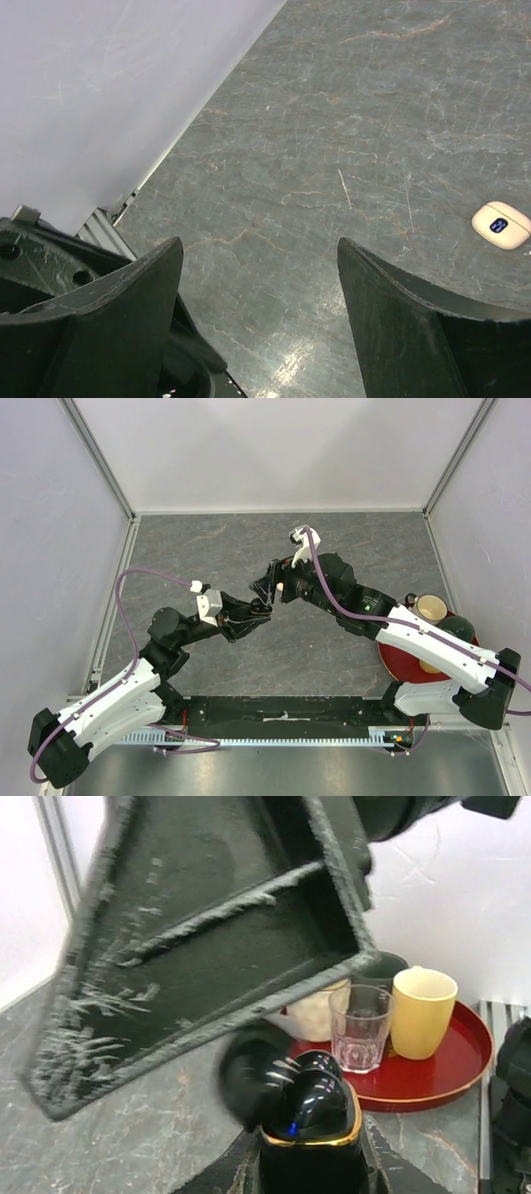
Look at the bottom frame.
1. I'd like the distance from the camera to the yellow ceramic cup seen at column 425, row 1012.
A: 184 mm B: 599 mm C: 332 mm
B
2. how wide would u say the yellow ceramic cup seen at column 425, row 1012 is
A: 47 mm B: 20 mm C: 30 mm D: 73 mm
D
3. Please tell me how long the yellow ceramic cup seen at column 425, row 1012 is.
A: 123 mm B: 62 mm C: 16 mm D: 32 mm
A
